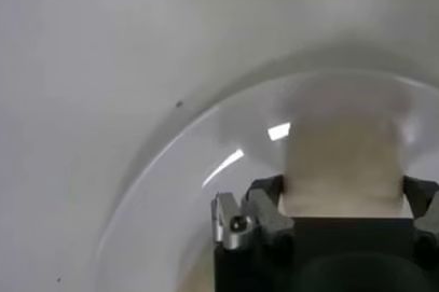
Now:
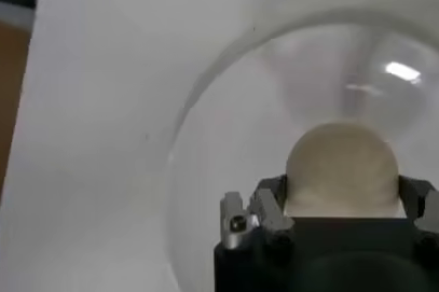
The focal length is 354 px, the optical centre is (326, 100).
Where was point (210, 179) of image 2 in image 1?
out of view
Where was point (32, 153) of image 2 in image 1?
out of view
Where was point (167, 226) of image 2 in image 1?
out of view
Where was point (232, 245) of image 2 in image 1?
on the gripper
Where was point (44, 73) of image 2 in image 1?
out of view
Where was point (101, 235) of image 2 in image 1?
out of view
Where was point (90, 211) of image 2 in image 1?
out of view
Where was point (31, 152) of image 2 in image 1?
out of view
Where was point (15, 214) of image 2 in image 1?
out of view
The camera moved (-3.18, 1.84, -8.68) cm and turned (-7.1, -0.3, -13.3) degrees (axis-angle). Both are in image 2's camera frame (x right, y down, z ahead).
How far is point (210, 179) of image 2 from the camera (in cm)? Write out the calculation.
Match in image 1: out of view, so can't triangulate
Depth: about 32.7 cm
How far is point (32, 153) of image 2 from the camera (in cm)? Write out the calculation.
Match in image 1: out of view, so can't triangulate
Depth: about 31.7 cm
